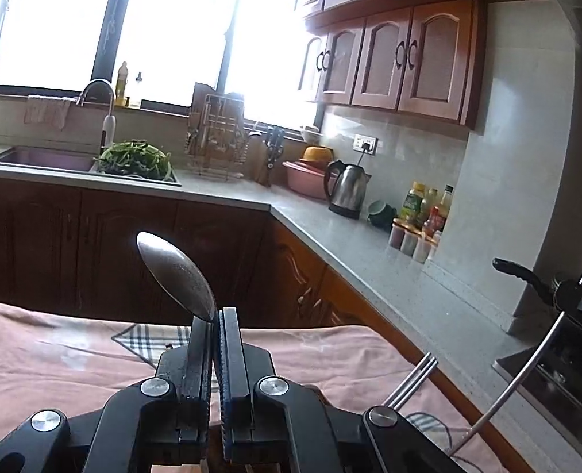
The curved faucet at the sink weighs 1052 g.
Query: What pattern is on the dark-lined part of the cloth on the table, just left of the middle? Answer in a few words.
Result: a checked pattern
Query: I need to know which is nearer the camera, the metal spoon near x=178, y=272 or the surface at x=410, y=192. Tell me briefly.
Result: Should be the metal spoon near x=178, y=272.
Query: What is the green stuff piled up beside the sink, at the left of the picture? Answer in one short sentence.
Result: It is a heap of leafy green vegetables.
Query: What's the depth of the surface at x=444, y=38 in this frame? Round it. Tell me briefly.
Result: Roughly 0.93 m from the viewpoint.
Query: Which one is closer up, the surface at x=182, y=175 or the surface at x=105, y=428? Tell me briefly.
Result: Looks like the surface at x=105, y=428.
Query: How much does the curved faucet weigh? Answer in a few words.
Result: 1052 g
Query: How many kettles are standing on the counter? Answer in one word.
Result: One
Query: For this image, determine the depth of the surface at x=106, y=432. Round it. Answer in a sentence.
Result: It's 0.06 m away.
